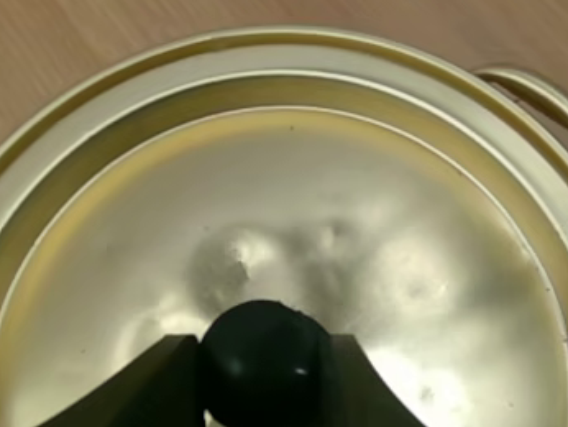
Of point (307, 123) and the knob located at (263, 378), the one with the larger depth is point (307, 123).
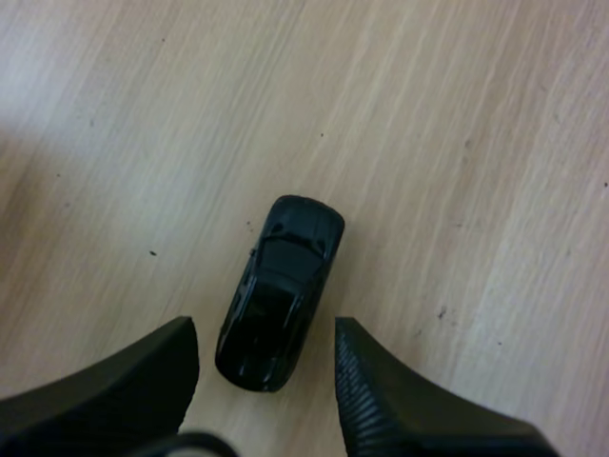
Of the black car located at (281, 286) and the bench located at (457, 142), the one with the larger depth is the bench.
